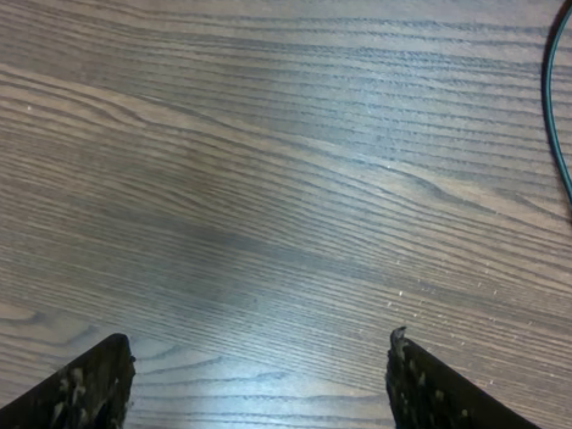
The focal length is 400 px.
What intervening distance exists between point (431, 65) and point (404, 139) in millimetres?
47

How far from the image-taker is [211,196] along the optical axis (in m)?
0.26

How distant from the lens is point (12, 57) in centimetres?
23.6

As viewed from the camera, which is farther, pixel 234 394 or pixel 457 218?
pixel 234 394

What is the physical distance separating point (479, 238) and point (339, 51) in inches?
6.03

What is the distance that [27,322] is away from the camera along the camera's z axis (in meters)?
0.27

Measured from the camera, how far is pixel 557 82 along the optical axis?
253mm

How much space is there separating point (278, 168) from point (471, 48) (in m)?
0.14

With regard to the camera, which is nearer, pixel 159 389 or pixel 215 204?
pixel 215 204

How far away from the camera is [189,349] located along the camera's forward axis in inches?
11.04

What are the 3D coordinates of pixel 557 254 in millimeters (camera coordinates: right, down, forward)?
(183, 27, 276)

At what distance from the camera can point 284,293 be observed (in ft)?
0.90

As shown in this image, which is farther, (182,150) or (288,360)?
(288,360)

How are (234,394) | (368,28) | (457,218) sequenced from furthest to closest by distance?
(234,394) > (457,218) > (368,28)

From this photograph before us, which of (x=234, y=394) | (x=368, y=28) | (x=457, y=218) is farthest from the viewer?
(x=234, y=394)

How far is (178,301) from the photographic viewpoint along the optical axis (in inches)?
10.74

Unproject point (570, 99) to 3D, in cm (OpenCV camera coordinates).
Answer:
(17.7, -7.2, 25.6)

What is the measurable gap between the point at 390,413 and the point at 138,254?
0.22 metres

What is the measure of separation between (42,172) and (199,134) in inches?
4.25

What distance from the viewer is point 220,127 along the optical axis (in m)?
0.25

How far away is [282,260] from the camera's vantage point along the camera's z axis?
0.884 ft

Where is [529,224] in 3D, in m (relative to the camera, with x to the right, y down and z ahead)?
(0.162, 0.007, 0.271)

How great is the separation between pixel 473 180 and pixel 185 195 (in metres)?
0.19
